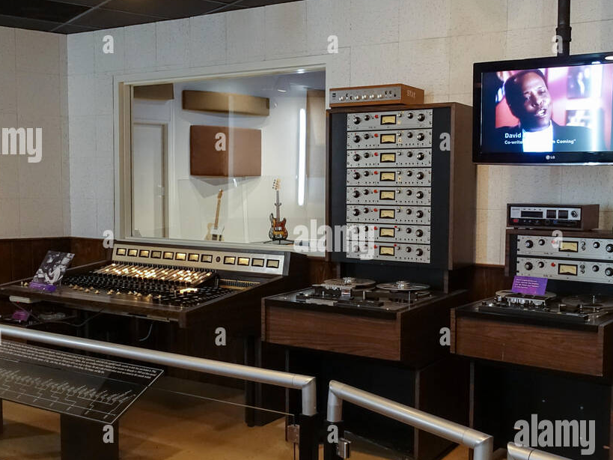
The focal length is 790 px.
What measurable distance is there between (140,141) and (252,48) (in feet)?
4.26

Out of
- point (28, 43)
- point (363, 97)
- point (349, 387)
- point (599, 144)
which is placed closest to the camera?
point (349, 387)

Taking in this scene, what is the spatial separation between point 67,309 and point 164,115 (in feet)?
5.27

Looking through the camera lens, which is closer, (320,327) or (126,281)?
(320,327)

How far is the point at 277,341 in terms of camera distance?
13.5 feet

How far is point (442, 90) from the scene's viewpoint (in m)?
4.54

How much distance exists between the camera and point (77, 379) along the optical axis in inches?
120

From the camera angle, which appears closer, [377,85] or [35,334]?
[35,334]

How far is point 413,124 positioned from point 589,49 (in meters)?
0.98

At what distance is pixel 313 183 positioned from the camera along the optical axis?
5.20 meters

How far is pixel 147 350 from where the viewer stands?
2.76 metres

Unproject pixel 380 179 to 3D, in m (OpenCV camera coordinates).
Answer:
(0.41, -0.28, 4.36)

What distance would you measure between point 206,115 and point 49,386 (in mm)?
2992

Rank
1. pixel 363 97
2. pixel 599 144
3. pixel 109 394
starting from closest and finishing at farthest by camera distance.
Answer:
pixel 109 394 < pixel 599 144 < pixel 363 97

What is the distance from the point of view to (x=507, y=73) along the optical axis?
383cm

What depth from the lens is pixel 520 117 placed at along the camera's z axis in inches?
150

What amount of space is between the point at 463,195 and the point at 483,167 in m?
0.27

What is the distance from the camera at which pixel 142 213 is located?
20.0 ft

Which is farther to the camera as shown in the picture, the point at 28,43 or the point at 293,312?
the point at 28,43

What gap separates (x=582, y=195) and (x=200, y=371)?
245 cm

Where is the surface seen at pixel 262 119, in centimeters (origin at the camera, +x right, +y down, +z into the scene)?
(-30, -76, 548)

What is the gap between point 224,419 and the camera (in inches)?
104

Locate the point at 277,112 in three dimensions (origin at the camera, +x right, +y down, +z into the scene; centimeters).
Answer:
(-20, -79, 540)
